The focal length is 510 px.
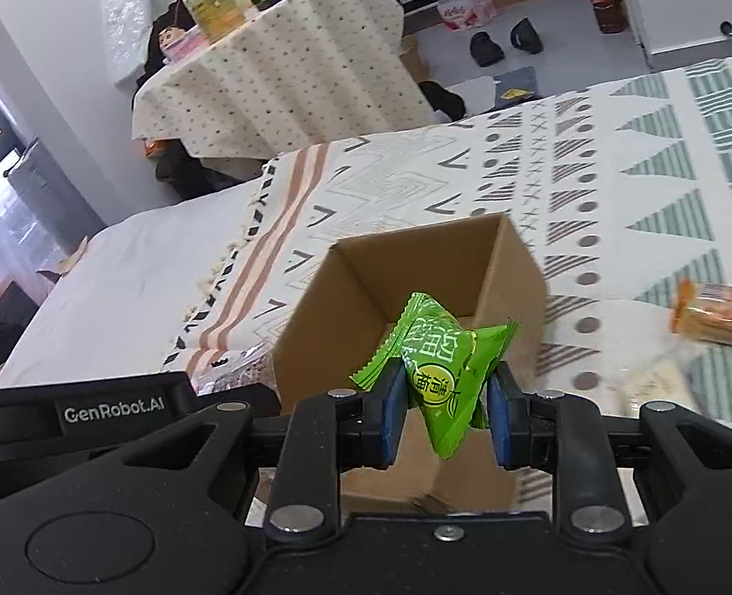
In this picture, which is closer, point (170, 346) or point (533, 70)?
point (170, 346)

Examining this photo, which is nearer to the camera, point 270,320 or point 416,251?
point 416,251

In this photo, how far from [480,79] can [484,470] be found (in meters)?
1.865

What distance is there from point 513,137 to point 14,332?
2374 millimetres

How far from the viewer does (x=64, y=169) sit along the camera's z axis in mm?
1589

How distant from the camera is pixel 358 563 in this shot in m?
0.054

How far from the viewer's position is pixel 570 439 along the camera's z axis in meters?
0.078

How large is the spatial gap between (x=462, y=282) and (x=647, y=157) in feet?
0.799

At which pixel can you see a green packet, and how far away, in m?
[444, 379], 0.131 m

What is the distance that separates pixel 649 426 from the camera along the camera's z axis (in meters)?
0.079

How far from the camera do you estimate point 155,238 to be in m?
0.985

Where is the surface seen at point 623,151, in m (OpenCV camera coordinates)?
(0.261, -0.148, 0.461)

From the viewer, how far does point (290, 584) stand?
5.0cm

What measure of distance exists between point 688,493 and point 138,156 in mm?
1864

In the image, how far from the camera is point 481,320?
0.272m

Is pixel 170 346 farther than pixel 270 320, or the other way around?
pixel 170 346

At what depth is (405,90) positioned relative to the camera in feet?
3.140

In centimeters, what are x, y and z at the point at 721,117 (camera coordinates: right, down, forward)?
(36.4, -18.2, 41.2)
